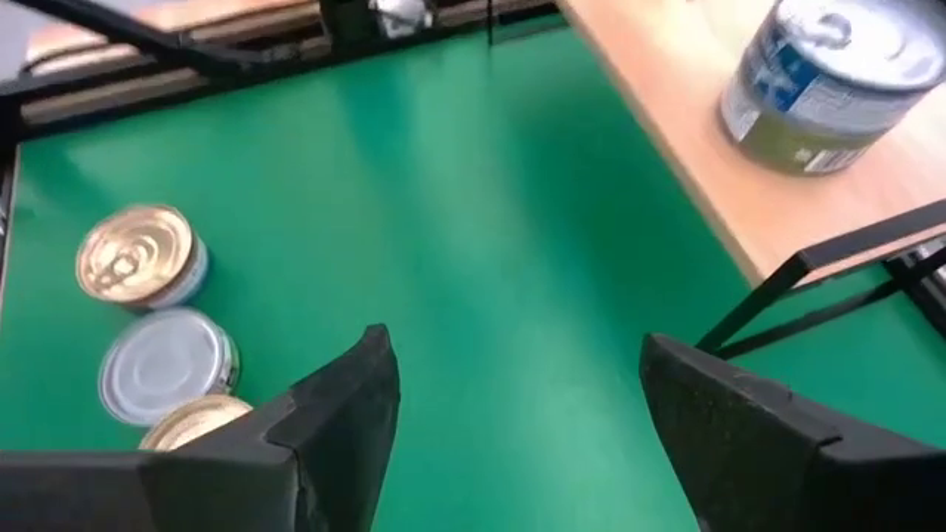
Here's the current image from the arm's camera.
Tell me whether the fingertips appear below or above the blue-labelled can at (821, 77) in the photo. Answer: Below.
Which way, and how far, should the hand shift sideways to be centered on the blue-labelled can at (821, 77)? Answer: Right 14.7 cm.
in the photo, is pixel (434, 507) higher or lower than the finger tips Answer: Lower.
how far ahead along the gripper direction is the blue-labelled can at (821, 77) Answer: Around 14.1 cm.
